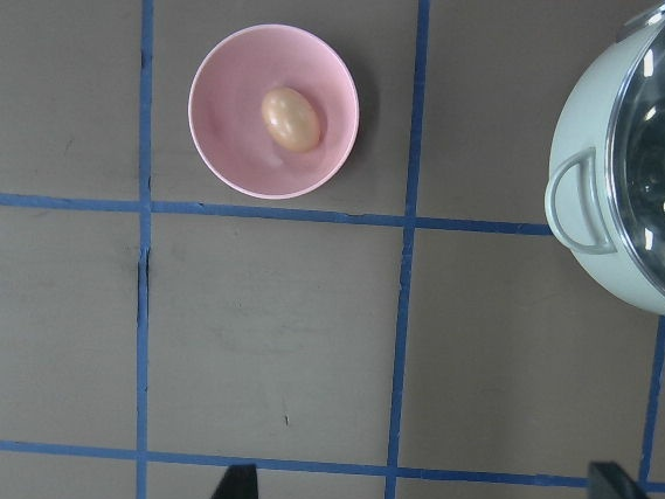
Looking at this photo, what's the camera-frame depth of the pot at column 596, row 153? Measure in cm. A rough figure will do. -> 36
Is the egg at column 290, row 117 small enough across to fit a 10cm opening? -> Yes.
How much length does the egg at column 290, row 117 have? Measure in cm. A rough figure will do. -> 6
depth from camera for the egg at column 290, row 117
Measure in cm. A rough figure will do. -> 46
